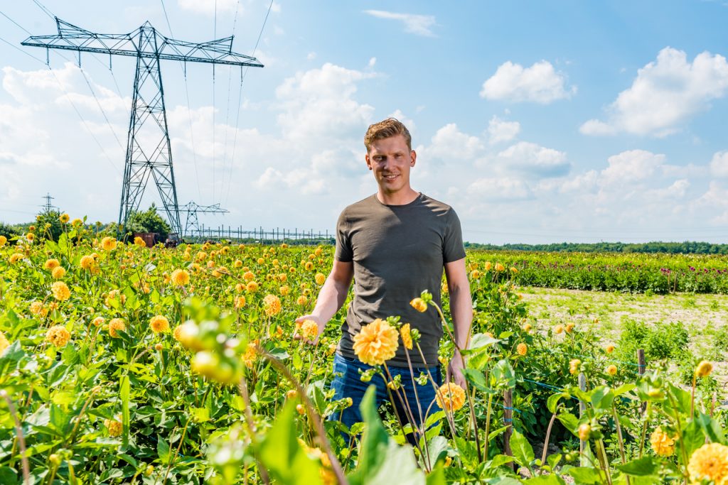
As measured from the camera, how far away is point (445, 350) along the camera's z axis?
1.48m

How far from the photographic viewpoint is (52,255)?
303 cm

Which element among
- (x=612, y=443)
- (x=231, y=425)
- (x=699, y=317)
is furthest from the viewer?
(x=699, y=317)

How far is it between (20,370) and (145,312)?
1240 millimetres

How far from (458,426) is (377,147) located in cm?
132

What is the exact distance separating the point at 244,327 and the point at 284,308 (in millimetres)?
1127

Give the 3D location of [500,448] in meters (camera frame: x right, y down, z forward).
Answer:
(0.59, 0.89, 2.04)

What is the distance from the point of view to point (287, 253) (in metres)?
6.83

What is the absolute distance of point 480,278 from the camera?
404 cm

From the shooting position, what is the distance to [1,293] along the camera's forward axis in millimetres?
2037

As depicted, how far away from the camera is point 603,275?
1694 cm

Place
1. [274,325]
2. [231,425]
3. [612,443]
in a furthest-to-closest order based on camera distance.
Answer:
[612,443] > [274,325] > [231,425]

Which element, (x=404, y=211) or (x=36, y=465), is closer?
(x=36, y=465)

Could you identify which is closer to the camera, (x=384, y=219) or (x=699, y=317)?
(x=384, y=219)

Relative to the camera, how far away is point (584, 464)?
749 millimetres

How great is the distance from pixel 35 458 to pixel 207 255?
3.48 metres

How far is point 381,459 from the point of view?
0.33m

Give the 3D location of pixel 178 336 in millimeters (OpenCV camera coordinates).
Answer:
(-531, 271, 1352)

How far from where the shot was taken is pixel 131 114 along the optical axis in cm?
1958

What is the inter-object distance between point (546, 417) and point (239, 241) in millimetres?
27337

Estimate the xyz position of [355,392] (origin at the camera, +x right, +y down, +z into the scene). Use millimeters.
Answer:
(-33, 611, 1921)

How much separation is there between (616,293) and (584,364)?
1629 cm

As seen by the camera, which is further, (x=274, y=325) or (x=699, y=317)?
(x=699, y=317)
